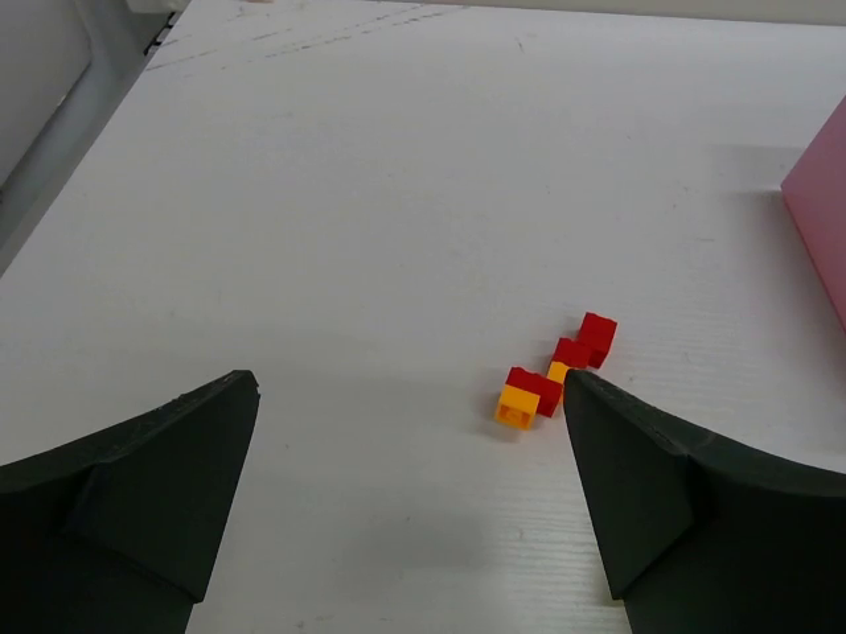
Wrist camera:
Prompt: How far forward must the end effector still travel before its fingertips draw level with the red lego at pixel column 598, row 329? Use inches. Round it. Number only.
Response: 3

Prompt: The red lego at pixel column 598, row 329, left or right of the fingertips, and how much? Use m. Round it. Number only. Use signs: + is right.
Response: 0.09

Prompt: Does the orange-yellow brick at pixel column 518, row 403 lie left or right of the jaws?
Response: right

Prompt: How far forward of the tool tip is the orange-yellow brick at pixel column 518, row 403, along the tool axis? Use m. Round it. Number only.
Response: 0.03

